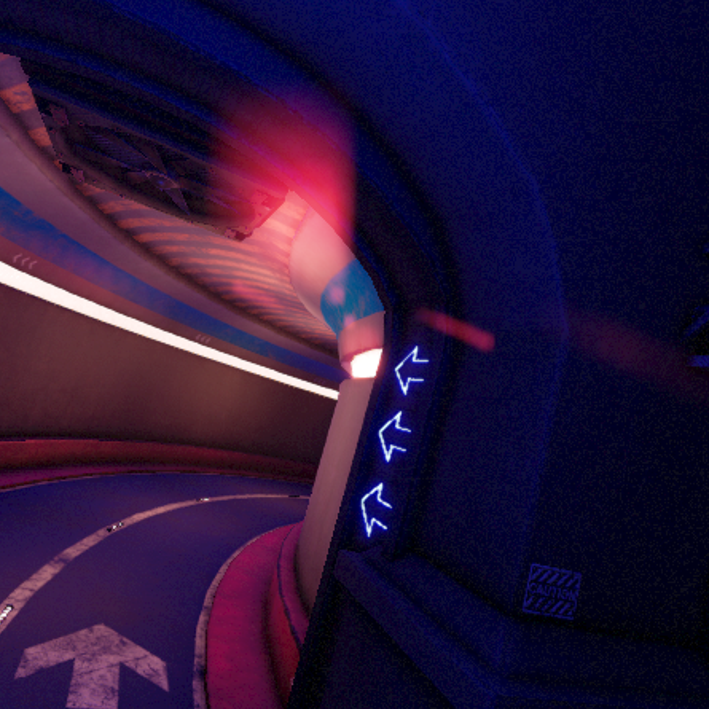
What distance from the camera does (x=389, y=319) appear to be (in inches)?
454

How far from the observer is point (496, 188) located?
25.1 ft

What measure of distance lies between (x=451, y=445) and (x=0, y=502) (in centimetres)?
1848

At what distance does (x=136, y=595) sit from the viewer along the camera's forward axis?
1527cm

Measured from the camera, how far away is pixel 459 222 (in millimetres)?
8756

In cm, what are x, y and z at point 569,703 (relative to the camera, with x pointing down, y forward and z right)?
(393, 625, 244)

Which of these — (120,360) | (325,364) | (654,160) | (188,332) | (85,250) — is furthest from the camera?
(325,364)

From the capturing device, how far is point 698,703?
7.35 m

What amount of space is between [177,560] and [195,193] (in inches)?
509

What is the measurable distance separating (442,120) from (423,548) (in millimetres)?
6890

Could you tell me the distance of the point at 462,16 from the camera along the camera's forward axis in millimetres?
6559

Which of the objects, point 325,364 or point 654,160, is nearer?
point 654,160

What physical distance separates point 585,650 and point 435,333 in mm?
5216

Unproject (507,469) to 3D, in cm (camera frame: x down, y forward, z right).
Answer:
(161, 756, 219)

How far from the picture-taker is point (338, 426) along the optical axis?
664 inches

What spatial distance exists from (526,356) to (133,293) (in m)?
25.4

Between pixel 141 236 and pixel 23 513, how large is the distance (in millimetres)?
11989

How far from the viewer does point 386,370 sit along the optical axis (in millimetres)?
11340

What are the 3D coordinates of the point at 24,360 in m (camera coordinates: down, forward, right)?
(0.19, 22.89, -14.96)

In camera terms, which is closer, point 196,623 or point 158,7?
point 158,7

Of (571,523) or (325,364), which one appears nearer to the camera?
(571,523)

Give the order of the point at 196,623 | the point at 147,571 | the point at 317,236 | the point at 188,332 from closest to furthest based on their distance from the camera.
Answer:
1. the point at 317,236
2. the point at 196,623
3. the point at 147,571
4. the point at 188,332

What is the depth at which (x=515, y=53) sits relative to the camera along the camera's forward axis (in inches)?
272
